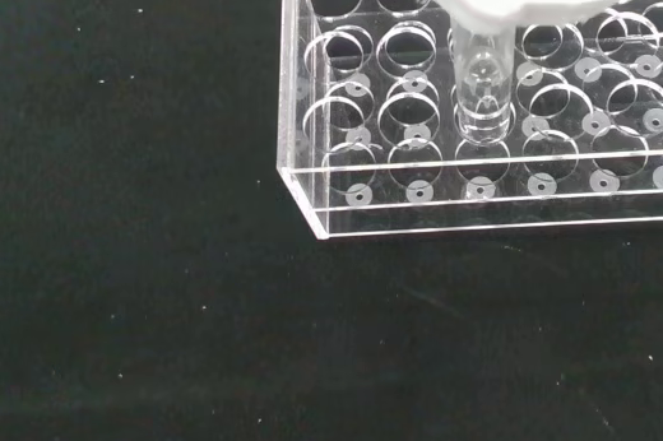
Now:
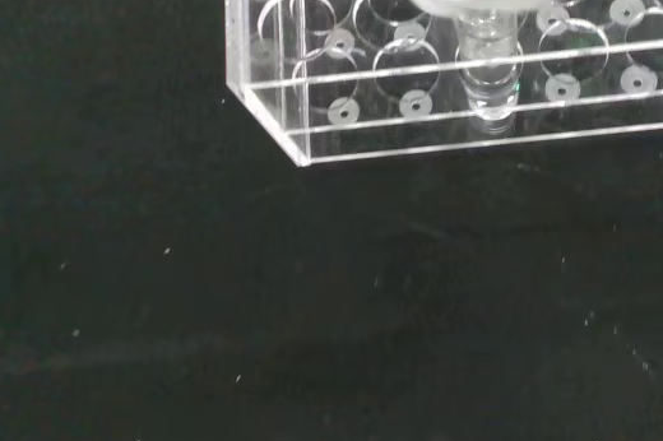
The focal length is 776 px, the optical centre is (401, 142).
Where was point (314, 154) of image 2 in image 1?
[332, 230]
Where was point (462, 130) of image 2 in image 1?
[458, 215]
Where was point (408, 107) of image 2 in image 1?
[413, 194]
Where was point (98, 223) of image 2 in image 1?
[146, 280]
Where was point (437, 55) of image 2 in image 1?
[441, 153]
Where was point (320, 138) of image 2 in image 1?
[338, 216]
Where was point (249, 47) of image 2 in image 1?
[294, 139]
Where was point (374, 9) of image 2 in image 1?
[390, 112]
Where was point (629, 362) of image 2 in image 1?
[592, 419]
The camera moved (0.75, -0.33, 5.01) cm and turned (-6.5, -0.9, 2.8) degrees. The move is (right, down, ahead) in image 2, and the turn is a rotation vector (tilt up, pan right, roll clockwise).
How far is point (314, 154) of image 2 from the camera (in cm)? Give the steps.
Match in image 1: (332, 230)
Lens distortion: small
Corrected for the turn = (332, 230) rotated by (6.5, 0.9, -2.8) degrees = (347, 145)
Shift in x = 347 - 314 = 33 px
Pixels from centre = 347 - 401 = -54 px
Depth = (focal length * move right - pixels from centre * move ahead) / shift = (776 * 0.75 - (-54) * 5.01) / 33 = (582 - (-270.54)) / 33 = 852.54 / 33 = 25.8 cm
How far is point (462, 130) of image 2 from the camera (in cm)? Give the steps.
Match in image 1: (458, 215)
Lens distortion: small
Corrected for the turn = (458, 215) rotated by (6.5, 0.9, -2.8) degrees = (471, 124)
Shift in x = 471 - 462 = 9 px, too small to triangulate
Depth: about 25.2 cm
